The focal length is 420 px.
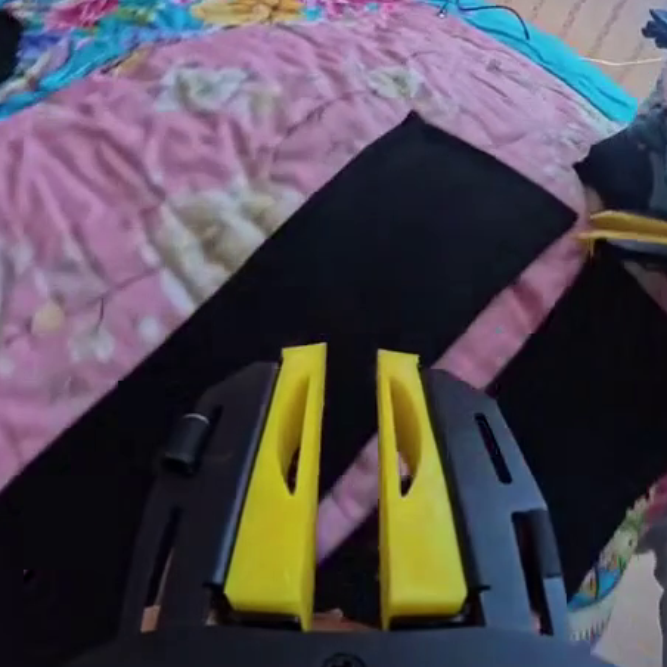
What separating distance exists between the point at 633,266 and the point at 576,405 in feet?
0.800

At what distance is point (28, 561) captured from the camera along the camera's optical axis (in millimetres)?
244

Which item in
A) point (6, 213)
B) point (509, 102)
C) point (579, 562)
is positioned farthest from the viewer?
point (509, 102)

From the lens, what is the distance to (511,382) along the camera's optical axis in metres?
0.364

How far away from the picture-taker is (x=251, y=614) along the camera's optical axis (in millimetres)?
60

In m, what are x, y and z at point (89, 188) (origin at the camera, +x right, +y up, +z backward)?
(-0.286, 0.170, -0.426)

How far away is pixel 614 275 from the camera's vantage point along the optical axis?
0.444 m

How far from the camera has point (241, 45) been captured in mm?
609

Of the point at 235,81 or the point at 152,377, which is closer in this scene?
the point at 152,377

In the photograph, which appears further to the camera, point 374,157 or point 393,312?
point 374,157

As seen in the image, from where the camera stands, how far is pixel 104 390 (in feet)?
1.070

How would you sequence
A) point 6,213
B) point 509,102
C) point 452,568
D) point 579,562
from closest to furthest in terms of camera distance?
1. point 452,568
2. point 579,562
3. point 6,213
4. point 509,102

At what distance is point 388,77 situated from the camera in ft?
1.953

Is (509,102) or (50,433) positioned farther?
(509,102)

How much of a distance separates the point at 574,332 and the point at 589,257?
0.137m

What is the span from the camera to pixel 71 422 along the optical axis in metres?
0.306

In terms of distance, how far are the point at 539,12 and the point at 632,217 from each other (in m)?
1.567

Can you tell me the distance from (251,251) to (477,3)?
104.7 cm

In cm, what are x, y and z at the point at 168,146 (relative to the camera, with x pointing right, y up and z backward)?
(-20.3, 22.8, -46.2)

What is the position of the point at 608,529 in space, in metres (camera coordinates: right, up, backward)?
(0.257, -0.183, -0.310)

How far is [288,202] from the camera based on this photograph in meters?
0.438

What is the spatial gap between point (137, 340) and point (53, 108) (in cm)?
44.5

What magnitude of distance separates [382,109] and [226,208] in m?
0.283
